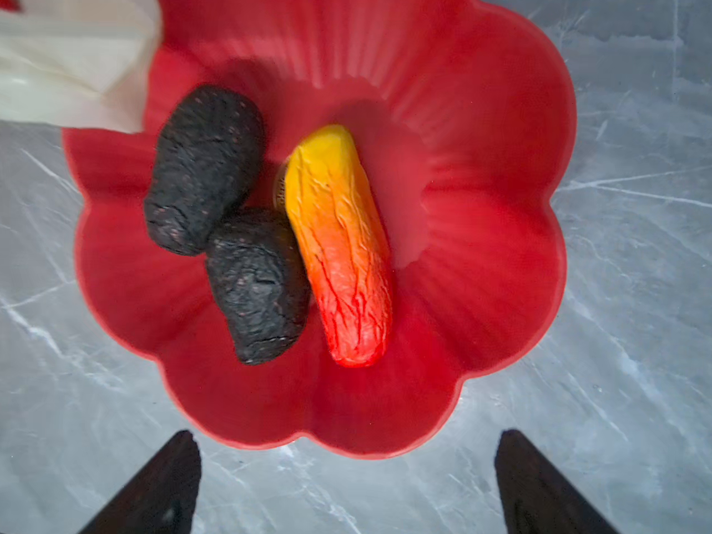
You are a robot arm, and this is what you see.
Q1. To get the large orange-red oblong fruit at (330,206) onto the red flower-shaped dish at (330,14), is the required image direction down or up?
A1. up

Q2. Assuming the large orange-red oblong fruit at (330,206) stays put, should the dark fruit at (260,287) be carried down or up in the picture to reach it?
A2. up

Q3. Would the dark fruit at (260,287) need to move right to be level horizontally with the gripper, the gripper staying put?
A3. yes

